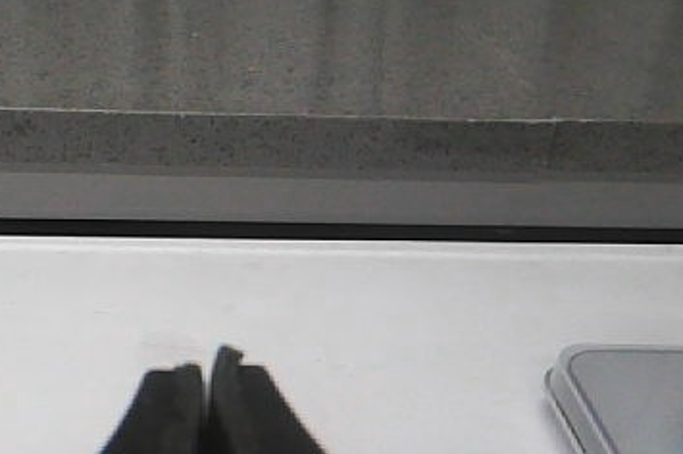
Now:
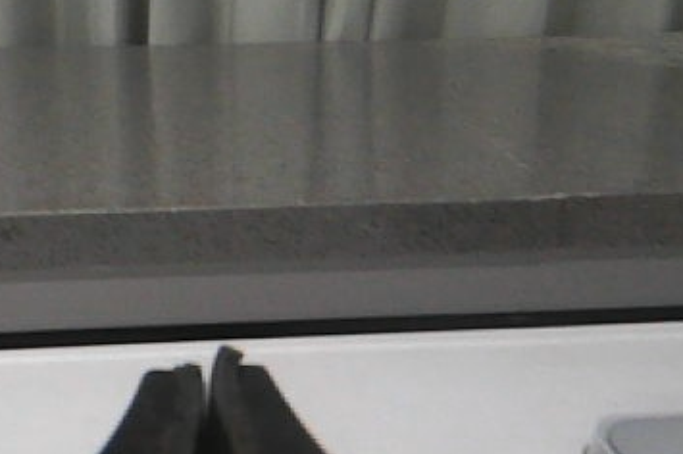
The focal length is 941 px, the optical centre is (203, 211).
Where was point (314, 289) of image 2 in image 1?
[313, 195]
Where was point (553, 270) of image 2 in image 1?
[542, 190]
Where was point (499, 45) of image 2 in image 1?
out of view
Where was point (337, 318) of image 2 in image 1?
[332, 222]
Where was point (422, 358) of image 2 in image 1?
[409, 268]
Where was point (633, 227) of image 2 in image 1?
[624, 155]
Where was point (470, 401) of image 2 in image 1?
[449, 313]
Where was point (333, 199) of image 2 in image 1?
[338, 111]
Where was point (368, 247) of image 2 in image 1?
[368, 159]
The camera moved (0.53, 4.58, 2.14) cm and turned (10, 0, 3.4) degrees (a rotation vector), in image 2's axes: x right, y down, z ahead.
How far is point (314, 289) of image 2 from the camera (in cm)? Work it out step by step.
Match in image 1: (313, 195)
Lens distortion: small
With the camera's turn undone = (313, 195) rotated by (-10, 0, -3.4) degrees = (318, 354)
Disparity in y = 354 - 289 = 65 px
Pixels from centre = 354 - 211 = 143 px
Depth = (focal length * move down - pixels from centre * move ahead) / disparity = (941 * 4.58 - 143 * 2.14) / 65 = (4309.78 - 306.02) / 65 = 4003.76 / 65 = 61.6 cm
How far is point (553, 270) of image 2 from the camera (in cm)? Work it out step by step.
Match in image 1: (542, 190)
Lens distortion: small
With the camera's turn undone = (542, 190) rotated by (-10, 0, -3.4) degrees = (548, 335)
Disparity in y = 335 - 270 = 65 px
Pixels from centre = 335 - 211 = 124 px
Depth = (focal length * move down - pixels from centre * move ahead) / disparity = (941 * 4.58 - 124 * 2.14) / 65 = (4309.78 - 265.36) / 65 = 4044.42 / 65 = 62.2 cm
